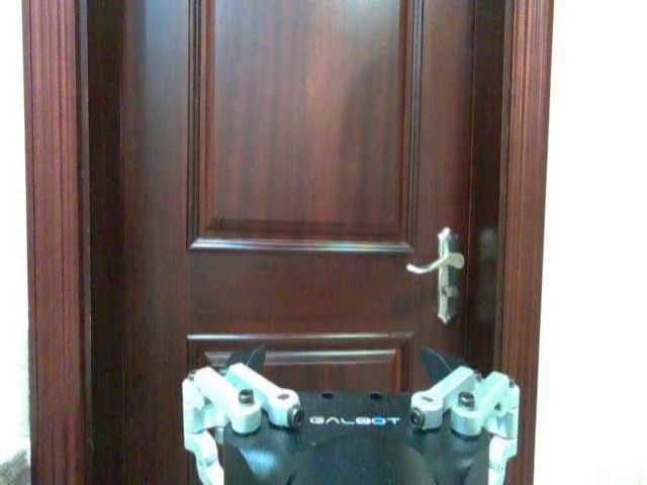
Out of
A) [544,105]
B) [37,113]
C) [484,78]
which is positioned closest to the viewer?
[37,113]

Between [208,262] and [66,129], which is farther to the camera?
[208,262]

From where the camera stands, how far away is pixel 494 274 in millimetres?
620

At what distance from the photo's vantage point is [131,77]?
60.4 centimetres

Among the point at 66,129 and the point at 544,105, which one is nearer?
the point at 66,129

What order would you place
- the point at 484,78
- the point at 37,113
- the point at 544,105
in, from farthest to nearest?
the point at 484,78 → the point at 544,105 → the point at 37,113

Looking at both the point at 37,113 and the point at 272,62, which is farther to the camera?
the point at 272,62

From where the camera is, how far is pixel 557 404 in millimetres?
635

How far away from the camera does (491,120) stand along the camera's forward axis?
638 millimetres

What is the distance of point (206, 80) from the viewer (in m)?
0.63

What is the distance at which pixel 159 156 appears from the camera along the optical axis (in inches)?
24.45

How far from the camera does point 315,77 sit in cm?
65.9

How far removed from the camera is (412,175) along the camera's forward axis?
0.69 meters

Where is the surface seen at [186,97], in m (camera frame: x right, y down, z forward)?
(-0.275, -0.213, 0.626)

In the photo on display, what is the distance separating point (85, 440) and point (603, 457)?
37.06 inches

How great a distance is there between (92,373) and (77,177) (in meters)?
0.24

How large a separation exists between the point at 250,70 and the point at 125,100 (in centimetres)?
23.1

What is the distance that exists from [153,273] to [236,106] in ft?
0.95

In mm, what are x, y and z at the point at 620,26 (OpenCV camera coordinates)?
(548, -312, 628)

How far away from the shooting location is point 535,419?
1.967 ft

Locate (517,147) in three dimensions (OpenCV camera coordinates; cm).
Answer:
(33.5, -13.4, 59.1)

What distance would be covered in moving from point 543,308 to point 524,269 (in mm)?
87

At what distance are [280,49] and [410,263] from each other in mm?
418
